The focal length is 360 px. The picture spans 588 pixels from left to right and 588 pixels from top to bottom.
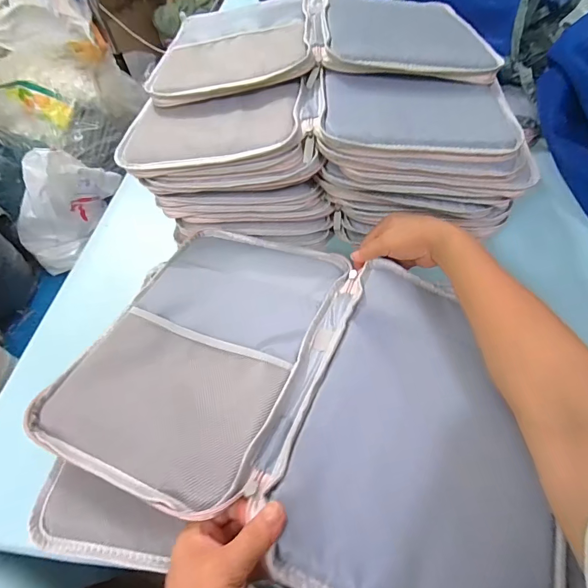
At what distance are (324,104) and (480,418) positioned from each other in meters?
0.375

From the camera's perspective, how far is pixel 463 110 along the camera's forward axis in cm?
42.4

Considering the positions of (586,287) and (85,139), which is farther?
(85,139)

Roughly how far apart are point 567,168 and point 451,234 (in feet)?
1.255

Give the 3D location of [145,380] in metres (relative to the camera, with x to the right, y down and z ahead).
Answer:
(-0.148, 0.087, 0.359)

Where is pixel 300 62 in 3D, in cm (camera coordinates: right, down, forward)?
(0.8, -28.4, 45.8)

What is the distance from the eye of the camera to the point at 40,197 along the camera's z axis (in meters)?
1.199

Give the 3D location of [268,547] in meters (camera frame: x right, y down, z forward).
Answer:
(-0.017, 0.173, 0.239)

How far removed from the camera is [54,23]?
1405 mm

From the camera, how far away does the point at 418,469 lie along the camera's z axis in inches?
11.52

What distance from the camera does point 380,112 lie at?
0.414 m

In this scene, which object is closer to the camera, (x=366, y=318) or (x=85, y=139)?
(x=366, y=318)

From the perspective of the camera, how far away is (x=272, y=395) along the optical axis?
32.5 cm

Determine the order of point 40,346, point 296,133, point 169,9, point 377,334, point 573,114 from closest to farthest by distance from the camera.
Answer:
point 377,334 → point 296,133 → point 40,346 → point 573,114 → point 169,9

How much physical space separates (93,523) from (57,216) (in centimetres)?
128.4

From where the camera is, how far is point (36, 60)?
143.2cm

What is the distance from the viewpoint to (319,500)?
0.880ft

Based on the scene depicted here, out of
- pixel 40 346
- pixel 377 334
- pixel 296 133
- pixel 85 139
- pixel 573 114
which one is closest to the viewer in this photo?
pixel 377 334

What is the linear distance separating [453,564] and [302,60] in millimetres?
537

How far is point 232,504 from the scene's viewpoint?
26.9 centimetres

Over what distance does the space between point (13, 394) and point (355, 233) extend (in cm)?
46.8

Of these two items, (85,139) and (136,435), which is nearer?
(136,435)

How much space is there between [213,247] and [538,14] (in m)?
0.895
